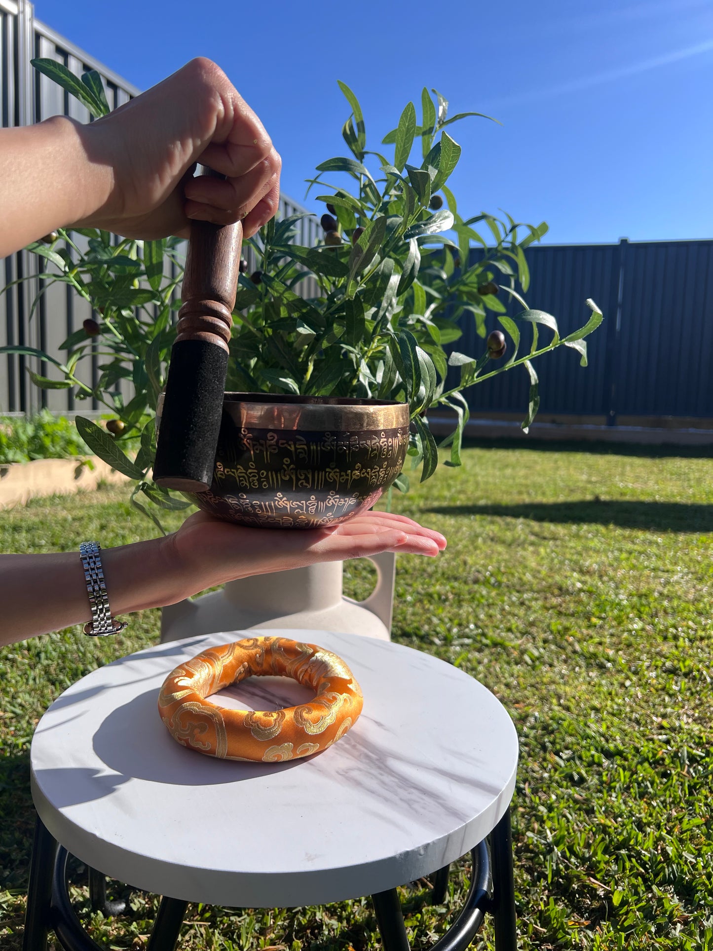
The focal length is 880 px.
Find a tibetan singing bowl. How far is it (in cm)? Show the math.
Position in the image: (302, 459)
Edge pixels: (186, 494), (407, 438)
Span in pixels = √((407 - 186)² + (494 - 438)²) = 228 px
Actual span ≈ 13.0 cm
Distance = focal length · actual span / span in pixels = 880 · 13.0 / 228 = 50.2 cm
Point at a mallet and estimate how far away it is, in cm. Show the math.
Position in the image: (199, 358)
Edge pixels: (179, 489), (210, 172)
Span in pixels = √((210 - 179)² + (489 - 172)²) = 319 px
Actual span ≈ 16.3 cm
Distance = focal length · actual span / span in pixels = 880 · 16.3 / 319 = 45.0 cm
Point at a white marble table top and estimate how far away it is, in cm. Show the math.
Position in the image: (275, 809)
Edge pixels: (35, 790), (514, 771)
Span in pixels = √((514 - 35)² + (790 - 771)²) = 479 px
Actual span ≈ 25.1 cm
Distance = focal length · actual span / span in pixels = 880 · 25.1 / 479 = 46.1 cm
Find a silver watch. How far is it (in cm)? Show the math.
Position in the image: (97, 592)
Edge pixels: (87, 541), (104, 635)
Span in pixels = √((104 - 87)² + (635 - 541)²) = 96 px
Actual span ≈ 5.5 cm
Distance = focal length · actual span / span in pixels = 880 · 5.5 / 96 = 50.4 cm
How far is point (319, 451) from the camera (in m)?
0.50
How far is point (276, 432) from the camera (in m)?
0.50
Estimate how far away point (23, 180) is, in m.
0.40
